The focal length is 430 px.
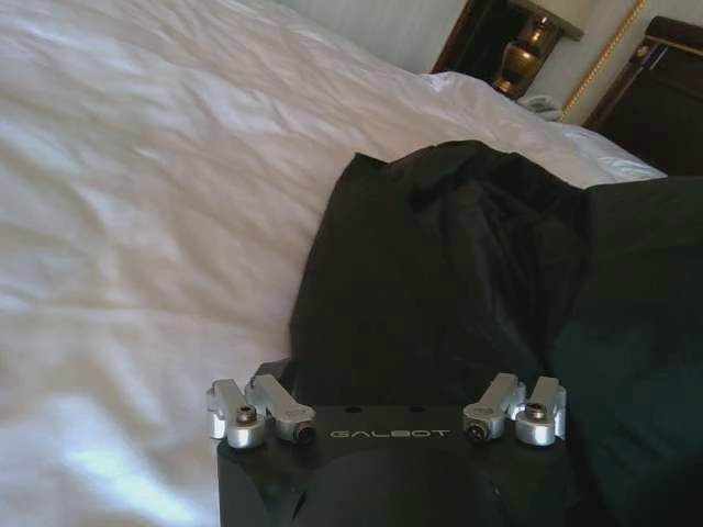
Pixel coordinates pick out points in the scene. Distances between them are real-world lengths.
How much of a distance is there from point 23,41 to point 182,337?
1.287 feet

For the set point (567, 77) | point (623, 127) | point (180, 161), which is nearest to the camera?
point (180, 161)

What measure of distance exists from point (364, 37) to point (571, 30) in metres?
1.63

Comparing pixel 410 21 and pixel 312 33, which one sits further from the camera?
pixel 410 21

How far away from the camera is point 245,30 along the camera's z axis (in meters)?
0.90

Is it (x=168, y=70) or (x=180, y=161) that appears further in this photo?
(x=168, y=70)

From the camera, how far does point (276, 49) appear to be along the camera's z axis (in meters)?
0.85

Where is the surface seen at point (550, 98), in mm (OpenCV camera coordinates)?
(1042, -902, 2273)

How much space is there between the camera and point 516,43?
7.741 feet

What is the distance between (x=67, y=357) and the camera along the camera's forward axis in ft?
0.63

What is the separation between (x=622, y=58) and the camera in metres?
2.12

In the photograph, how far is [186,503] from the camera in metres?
0.17

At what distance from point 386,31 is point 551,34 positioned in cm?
138.5

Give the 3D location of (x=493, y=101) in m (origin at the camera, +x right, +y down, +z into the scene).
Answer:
(0.450, -0.538, 1.386)

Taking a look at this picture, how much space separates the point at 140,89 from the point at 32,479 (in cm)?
39.7

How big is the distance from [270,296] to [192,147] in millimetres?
194

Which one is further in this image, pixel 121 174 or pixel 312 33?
pixel 312 33

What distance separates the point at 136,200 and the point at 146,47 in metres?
0.32

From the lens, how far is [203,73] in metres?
0.52

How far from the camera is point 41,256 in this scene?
224 mm

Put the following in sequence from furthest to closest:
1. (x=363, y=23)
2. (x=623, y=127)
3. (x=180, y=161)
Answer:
1. (x=363, y=23)
2. (x=623, y=127)
3. (x=180, y=161)

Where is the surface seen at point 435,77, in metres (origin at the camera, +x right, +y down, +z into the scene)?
(0.322, -0.753, 1.696)

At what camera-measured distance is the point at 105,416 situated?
0.599 ft
